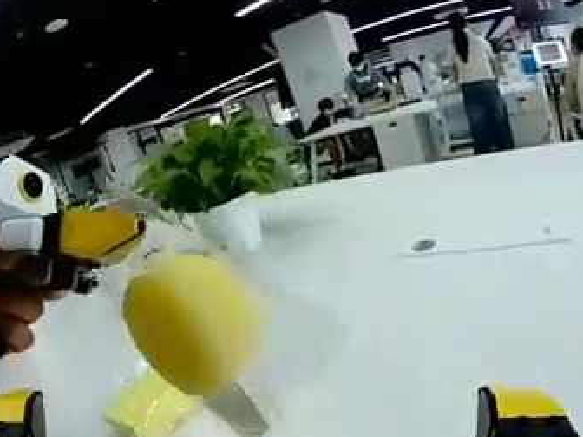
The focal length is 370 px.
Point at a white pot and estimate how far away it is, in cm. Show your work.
Pixel: (229, 224)
Opposite edges: (209, 238), (257, 218)
Size in pixels = sqrt((257 - 209)^2 + (238 - 218)^2) = 52 px
Real size: about 12.1 cm
Distance = focal length * real size / size in pixels = 370 * 12.1 / 52 = 86.1 cm
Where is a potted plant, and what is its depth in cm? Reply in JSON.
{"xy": [207, 176], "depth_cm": 73.6}
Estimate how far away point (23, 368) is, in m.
0.628
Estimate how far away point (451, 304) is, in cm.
39.7
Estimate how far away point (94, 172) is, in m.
5.713
